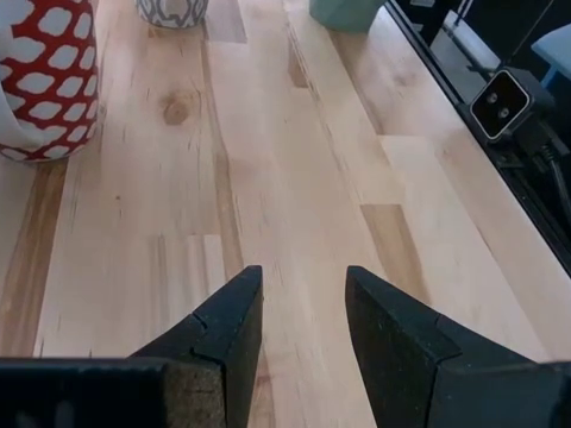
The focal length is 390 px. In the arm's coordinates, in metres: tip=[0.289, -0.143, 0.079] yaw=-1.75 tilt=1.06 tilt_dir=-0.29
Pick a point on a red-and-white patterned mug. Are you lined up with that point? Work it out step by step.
Red-and-white patterned mug: at (6, 49)
Going straight down, the gripper lands at: (261, 382)
Gap right in the image ≈ -0.124 m
Gap up in the image ≈ 0.102 m
Image right, in the arm's axes = (cos(yaw), sin(yaw)) = (cos(-1.75), sin(-1.75)) = (-0.178, -0.984)
Image up, in the arm's axes = (-sin(yaw), cos(yaw)) = (0.984, -0.178)
Move = gap right · image right + gap up · image up = -0.124 · (-0.178, -0.984) + 0.102 · (0.984, -0.178) = (0.122, 0.104) m
New position = tip + move = (0.289, -0.143) + (0.122, 0.104) = (0.411, -0.039) m
Length of the move = √(0.122² + 0.104²) = 0.160 m
Lined up (within 0.02 m)? 0.160 ≥ 0.02, so no
